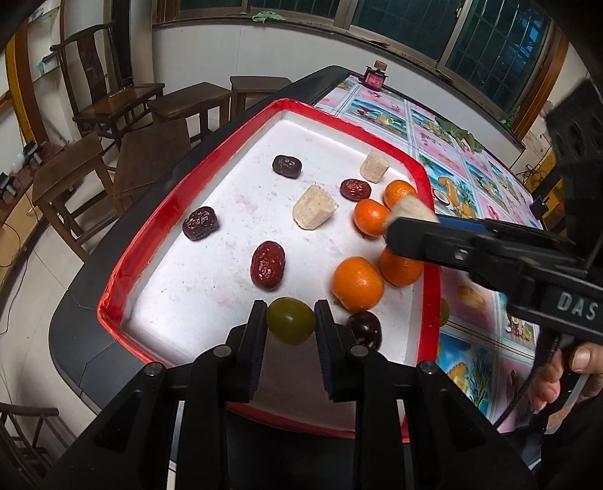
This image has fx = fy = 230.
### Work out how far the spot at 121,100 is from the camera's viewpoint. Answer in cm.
81.5 cm

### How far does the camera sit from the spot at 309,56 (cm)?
103.2 cm

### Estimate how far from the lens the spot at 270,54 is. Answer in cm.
106.8 cm

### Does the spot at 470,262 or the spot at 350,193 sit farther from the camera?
the spot at 350,193

